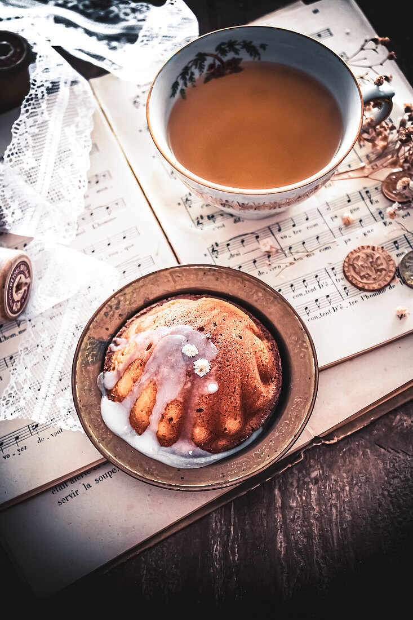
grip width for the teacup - 11.2 cm
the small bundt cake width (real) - 8.3 cm
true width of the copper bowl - 11.7 cm
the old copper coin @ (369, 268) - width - 2.7 cm
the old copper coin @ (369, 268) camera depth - 30.3 cm
